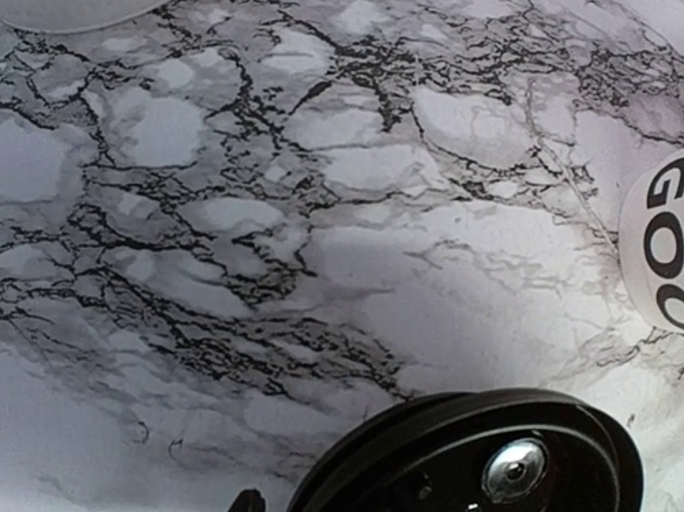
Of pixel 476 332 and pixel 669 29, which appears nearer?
pixel 476 332

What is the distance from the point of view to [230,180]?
11.9 cm

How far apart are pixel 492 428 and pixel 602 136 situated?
4.42 inches

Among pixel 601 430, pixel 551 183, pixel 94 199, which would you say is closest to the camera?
pixel 601 430

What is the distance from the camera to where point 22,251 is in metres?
0.108

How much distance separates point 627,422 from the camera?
0.443 feet

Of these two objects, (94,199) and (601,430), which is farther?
(94,199)

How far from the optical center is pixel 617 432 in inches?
3.63

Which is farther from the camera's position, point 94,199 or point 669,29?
point 669,29

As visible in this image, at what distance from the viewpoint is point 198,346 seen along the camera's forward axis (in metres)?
0.115

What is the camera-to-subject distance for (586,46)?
14.4cm

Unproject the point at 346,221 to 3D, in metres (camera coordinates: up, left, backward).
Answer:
(0.009, -0.001, -0.124)

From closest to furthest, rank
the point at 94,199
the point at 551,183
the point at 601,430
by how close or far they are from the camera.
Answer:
the point at 601,430, the point at 94,199, the point at 551,183

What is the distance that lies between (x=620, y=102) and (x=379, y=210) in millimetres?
105

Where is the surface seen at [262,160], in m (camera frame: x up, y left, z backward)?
(0.026, 0.021, -0.121)

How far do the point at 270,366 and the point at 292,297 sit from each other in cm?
1.9

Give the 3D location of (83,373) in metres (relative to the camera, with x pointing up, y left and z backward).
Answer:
(-0.032, 0.070, -0.109)

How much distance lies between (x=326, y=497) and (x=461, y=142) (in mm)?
102

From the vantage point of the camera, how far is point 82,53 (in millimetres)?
115

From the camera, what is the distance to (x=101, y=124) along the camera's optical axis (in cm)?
11.5

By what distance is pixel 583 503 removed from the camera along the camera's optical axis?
0.321 feet

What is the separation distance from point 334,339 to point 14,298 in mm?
92

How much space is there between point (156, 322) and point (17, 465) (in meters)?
0.066
